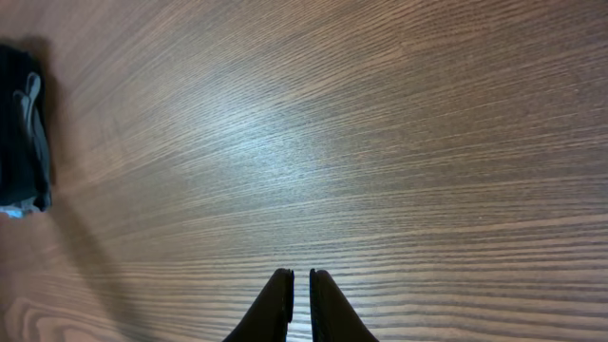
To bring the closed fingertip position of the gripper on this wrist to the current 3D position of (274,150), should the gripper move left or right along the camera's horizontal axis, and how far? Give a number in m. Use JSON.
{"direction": "left", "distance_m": 0.024}

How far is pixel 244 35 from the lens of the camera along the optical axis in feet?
0.933

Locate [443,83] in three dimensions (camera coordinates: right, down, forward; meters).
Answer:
(0.095, -0.058, 0.205)

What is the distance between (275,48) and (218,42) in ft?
0.233

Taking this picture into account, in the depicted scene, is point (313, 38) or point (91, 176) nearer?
point (313, 38)

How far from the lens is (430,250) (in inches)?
8.65

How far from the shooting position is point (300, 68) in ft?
0.848

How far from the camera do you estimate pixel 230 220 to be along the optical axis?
0.317 meters

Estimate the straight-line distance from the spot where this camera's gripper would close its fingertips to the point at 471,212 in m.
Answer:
0.158

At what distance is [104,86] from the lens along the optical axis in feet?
1.347

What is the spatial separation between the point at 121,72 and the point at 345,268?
0.361 meters

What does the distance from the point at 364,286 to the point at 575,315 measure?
131mm

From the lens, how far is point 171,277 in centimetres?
37.7

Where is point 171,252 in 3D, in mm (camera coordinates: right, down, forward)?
(-157, 100, 372)

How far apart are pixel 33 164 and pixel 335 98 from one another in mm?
531

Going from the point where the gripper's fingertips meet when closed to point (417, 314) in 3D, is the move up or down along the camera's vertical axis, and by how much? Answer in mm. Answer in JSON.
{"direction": "down", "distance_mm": 74}

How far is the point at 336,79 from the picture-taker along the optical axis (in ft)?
0.797

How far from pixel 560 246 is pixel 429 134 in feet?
0.331

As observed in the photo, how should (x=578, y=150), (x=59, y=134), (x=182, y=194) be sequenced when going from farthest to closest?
(x=59, y=134), (x=182, y=194), (x=578, y=150)

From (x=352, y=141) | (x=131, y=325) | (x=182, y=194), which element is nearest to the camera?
(x=352, y=141)

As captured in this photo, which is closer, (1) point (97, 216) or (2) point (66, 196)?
(1) point (97, 216)

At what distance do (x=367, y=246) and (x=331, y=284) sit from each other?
0.175m

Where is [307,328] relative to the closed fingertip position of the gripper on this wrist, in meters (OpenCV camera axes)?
(0.006, 0.110, 0.187)

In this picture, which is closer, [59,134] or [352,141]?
[352,141]

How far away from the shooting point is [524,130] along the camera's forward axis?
185 mm

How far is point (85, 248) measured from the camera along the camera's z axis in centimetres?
48.2

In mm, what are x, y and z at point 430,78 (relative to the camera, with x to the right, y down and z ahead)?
(88, -62, 209)
